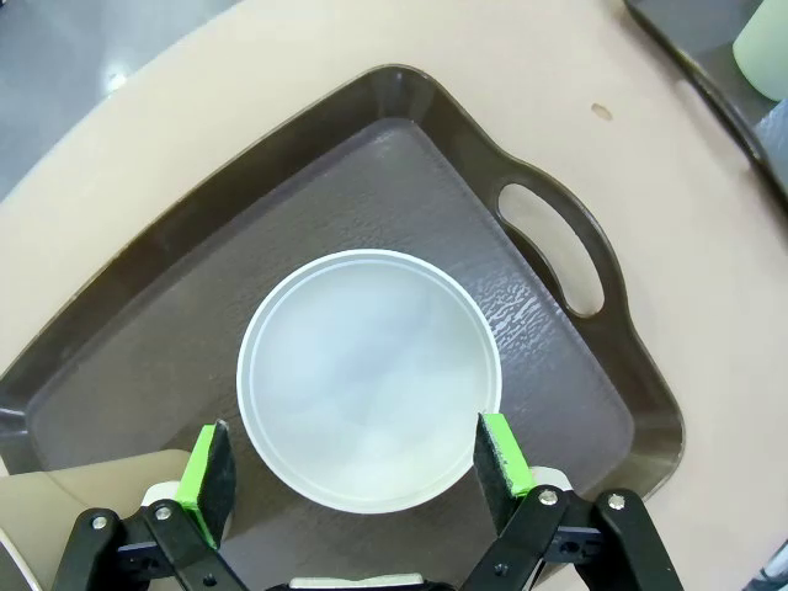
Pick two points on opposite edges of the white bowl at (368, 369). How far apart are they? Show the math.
Physical size ≈ 11.3 cm
Opposite edges: (307, 498), (427, 263)
Apparent size = √((427 - 307)² + (498 - 263)²) = 264 px
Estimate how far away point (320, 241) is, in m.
0.250
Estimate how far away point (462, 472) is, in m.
0.176
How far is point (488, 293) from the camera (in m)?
0.240
